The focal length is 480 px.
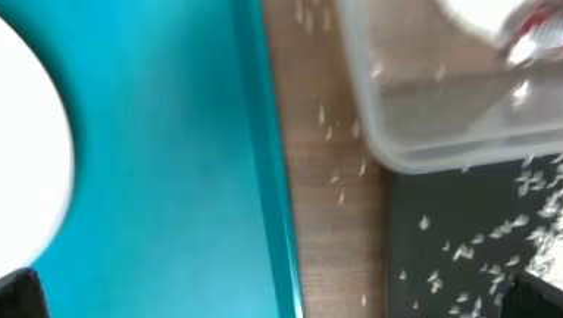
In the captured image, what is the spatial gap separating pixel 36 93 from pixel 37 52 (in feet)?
0.080

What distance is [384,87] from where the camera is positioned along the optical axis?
11.00 inches

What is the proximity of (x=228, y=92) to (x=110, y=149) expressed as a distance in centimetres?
8.0

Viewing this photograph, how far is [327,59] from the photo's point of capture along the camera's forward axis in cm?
27.4

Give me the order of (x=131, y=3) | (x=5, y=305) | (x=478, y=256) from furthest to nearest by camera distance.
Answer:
(x=478, y=256)
(x=131, y=3)
(x=5, y=305)

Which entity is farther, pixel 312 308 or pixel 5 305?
pixel 312 308

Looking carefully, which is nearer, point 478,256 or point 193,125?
point 193,125

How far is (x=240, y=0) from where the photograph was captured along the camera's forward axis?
261 millimetres

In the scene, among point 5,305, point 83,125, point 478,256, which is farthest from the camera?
point 478,256

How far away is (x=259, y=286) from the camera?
316 millimetres

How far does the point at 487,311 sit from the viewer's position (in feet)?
1.069

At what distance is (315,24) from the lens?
0.878ft

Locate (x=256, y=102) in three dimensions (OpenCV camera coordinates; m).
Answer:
(-0.015, -0.034, 0.279)

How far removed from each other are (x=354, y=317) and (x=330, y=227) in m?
0.068

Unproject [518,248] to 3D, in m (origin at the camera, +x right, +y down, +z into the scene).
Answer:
(0.151, 0.056, 0.312)

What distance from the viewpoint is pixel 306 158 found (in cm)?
29.2

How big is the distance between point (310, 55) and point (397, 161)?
8.3 centimetres

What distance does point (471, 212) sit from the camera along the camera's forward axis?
0.994 ft

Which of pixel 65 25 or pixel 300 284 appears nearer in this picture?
pixel 65 25

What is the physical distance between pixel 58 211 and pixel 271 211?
12.8 cm

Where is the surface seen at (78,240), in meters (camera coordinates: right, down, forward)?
(-0.128, 0.051, 0.302)

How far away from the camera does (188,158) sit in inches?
11.36

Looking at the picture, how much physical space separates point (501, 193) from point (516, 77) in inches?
2.84
